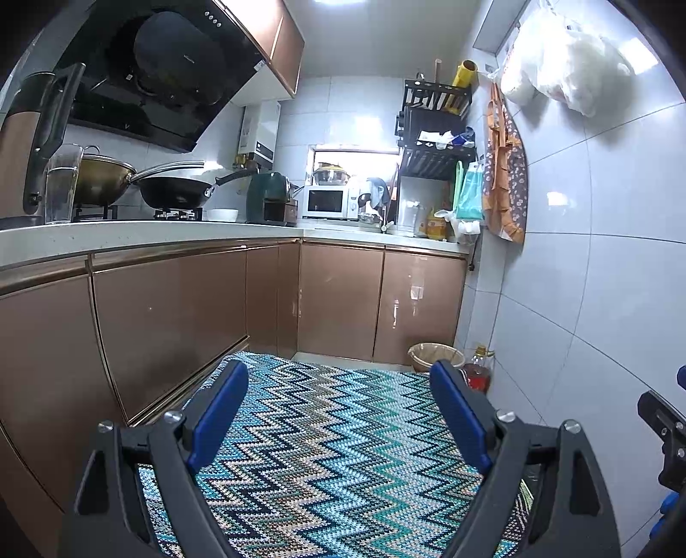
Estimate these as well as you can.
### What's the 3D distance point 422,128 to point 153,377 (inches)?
64.6 inches.

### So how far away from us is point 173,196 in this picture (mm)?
777 millimeters.

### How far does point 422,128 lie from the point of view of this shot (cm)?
126.0 centimeters.

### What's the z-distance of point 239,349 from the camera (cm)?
83.6 centimeters.

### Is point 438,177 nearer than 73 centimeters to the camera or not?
No.

